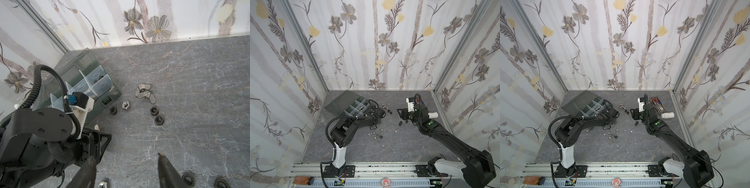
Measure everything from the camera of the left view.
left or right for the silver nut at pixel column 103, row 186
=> left
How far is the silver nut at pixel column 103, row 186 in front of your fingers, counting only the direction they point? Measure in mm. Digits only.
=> 106
